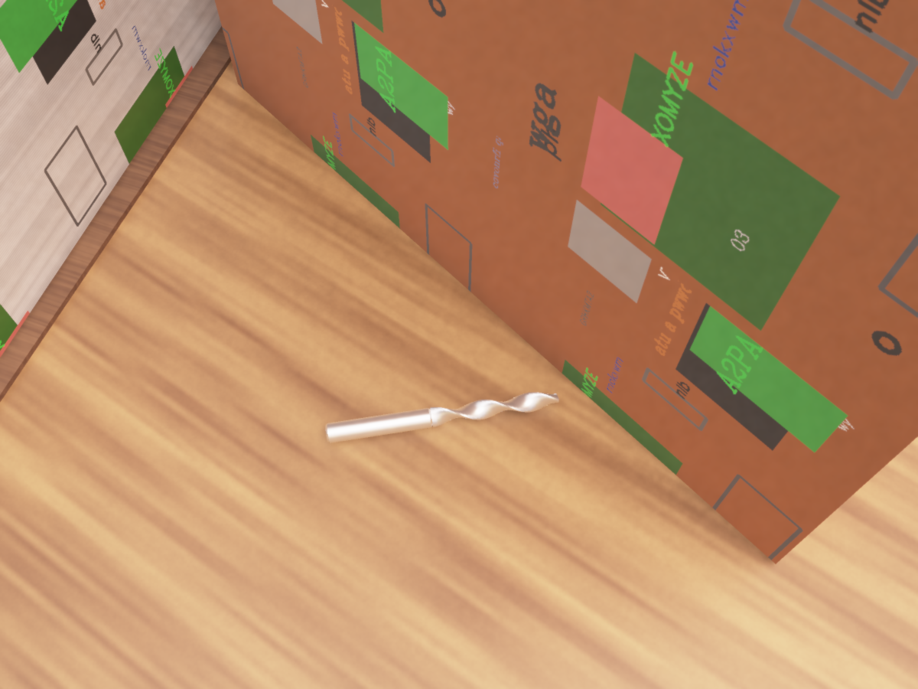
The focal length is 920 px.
depth of the spot at x=835, y=382: 156 mm
the spot at x=14, y=445 depth from viewpoint: 228 mm
distant one of the spot at x=112, y=148, the spot at x=354, y=523: The spot at x=112, y=148
the spot at x=637, y=102 depth from viewpoint: 149 mm
